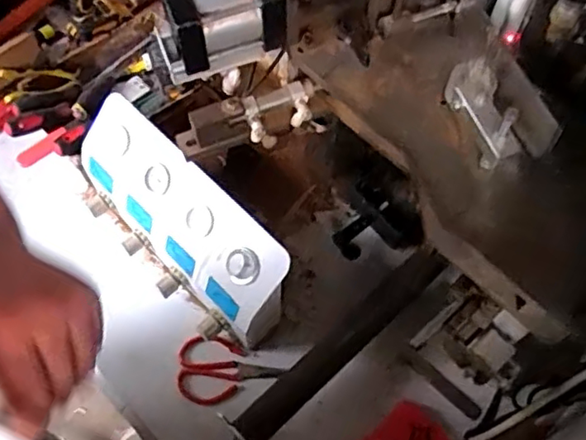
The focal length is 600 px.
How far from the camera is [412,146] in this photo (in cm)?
63.6

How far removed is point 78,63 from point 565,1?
79.6cm

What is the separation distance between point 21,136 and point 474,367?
74.8 cm

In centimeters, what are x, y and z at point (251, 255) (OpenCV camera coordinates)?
(-5.3, 4.6, 75.9)

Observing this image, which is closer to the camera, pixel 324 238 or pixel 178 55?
pixel 178 55

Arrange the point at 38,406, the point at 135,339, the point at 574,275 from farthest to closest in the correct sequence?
the point at 135,339, the point at 574,275, the point at 38,406

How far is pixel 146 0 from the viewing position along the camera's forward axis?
1.16m

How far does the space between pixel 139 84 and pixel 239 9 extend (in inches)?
17.54

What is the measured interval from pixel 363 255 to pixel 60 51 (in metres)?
0.68

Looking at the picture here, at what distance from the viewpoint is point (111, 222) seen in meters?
0.96

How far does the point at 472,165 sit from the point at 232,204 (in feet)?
0.99

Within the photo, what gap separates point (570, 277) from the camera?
1.773 feet

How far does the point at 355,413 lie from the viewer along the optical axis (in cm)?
81.0

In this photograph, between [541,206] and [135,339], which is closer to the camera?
[541,206]

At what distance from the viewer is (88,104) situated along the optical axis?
100.8 centimetres

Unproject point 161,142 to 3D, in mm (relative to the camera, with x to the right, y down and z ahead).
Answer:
(-181, -106, 819)

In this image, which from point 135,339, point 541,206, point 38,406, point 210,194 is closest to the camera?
point 38,406

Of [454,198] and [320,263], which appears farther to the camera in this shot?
[320,263]

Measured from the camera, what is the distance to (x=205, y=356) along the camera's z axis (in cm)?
85.0

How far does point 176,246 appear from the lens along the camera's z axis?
823 mm

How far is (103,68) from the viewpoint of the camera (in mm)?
1043

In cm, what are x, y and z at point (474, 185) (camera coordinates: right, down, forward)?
(18.3, -3.4, 61.2)

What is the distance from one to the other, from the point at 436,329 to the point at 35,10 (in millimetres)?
957
